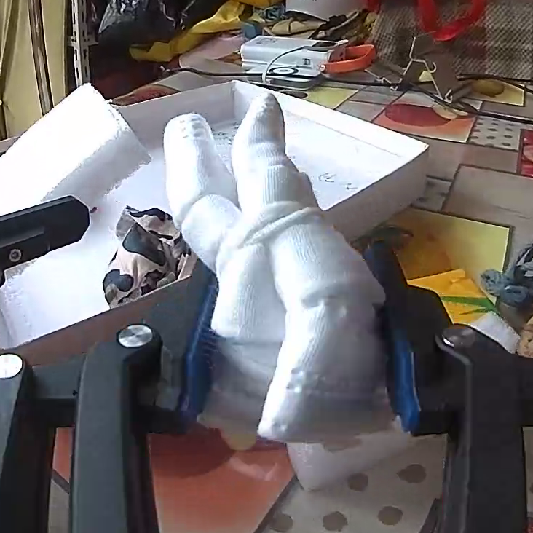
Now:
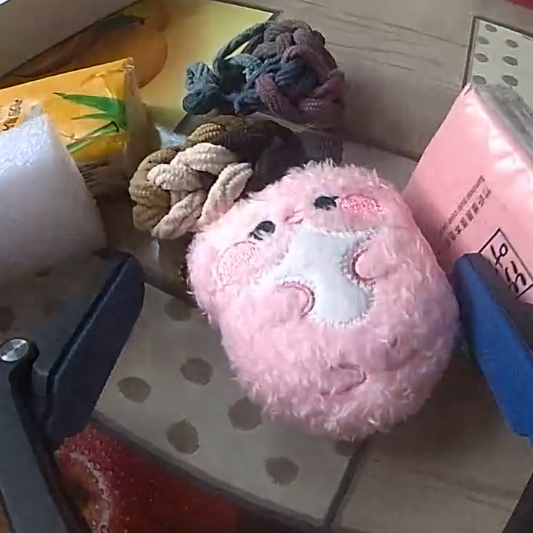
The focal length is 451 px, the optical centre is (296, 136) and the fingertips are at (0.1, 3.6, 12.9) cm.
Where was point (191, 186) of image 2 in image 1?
out of view
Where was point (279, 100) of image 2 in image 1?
out of view
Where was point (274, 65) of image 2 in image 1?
out of view
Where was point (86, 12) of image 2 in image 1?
[366, 226]
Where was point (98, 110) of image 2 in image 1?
[477, 306]
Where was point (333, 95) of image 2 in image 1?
out of view
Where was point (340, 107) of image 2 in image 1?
out of view
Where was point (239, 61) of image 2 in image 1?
[525, 267]
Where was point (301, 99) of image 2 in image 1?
out of view
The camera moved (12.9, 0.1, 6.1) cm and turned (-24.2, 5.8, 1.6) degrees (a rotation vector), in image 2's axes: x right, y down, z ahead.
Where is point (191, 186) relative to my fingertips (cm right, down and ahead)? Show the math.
In image 1: out of view, so can't triangulate
Estimated depth ≈ 11.6 cm
Right of the camera = (x - centre x) × depth / focal length = (191 - 296) × 11.6 / 451 = -2.7 cm
Down from the camera = (y - centre y) × depth / focal length = (186 - 136) × 11.6 / 451 = 1.3 cm
Offset = (right, down, depth) - fingertips = (-2.7, 1.3, 11.6) - (0.1, 3.6, 12.9) = (-2.8, -2.3, -1.3) cm
If I closed now, would that point be between the fingertips? no
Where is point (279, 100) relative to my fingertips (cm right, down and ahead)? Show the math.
In image 1: out of view, so can't triangulate
Estimated depth ≈ 14.9 cm
Right of the camera = (x - centre x) × depth / focal length = (279 - 296) × 14.9 / 451 = -0.6 cm
Down from the camera = (y - centre y) × depth / focal length = (100 - 136) × 14.9 / 451 = -1.2 cm
Offset = (right, down, depth) - fingertips = (-0.6, -1.2, 14.9) - (0.1, 3.6, 12.9) = (-0.7, -4.8, 2.0) cm
If I closed now, would that point be between the fingertips? no
